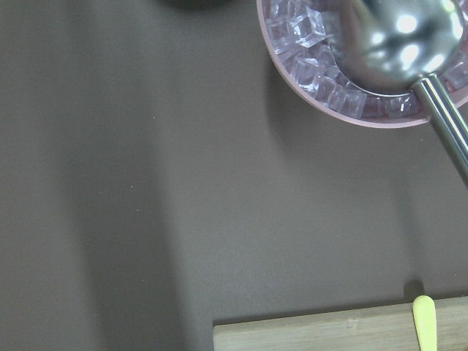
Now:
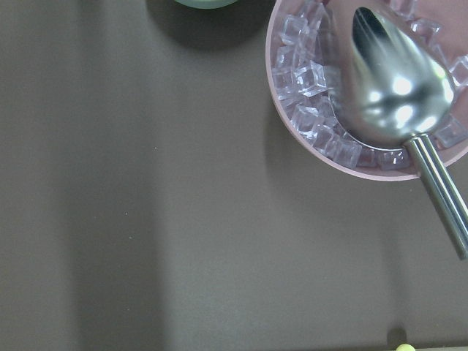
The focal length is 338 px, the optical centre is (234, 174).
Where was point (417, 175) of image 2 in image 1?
[427, 120]
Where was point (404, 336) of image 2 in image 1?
[421, 288]
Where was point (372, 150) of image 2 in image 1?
[378, 98]
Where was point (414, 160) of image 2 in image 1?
[422, 104]
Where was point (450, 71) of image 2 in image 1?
[460, 4]
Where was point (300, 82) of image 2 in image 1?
[298, 33]
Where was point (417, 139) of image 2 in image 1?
[424, 80]
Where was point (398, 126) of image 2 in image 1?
[403, 68]
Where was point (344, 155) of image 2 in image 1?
[349, 106]
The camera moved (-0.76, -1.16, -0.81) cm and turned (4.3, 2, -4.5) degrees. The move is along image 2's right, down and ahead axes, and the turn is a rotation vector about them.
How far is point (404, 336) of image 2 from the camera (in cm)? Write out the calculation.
Match in image 1: (421, 288)
Lens distortion: small
Corrected for the turn = (421, 288) rotated by (-4.3, -2, 4.5) degrees = (401, 329)
Shift in y = 329 - 336 = -7 px, too small to triangulate
Depth ~ 36.7 cm
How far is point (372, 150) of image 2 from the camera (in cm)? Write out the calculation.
Match in image 1: (378, 98)
Lens distortion: small
Corrected for the turn = (378, 98) rotated by (-4.3, -2, 4.5) degrees = (367, 136)
Shift in y = 136 - 150 = -14 px
Pixels from centre = 136 - 174 = -38 px
Depth = (focal length * move down - pixels from centre * move ahead) / shift = (338 * (-1.16) - (-38) * (-0.81)) / (-14) = (-392.08 - 30.78) / (-14) = -422.86 / (-14) = 30.2 cm
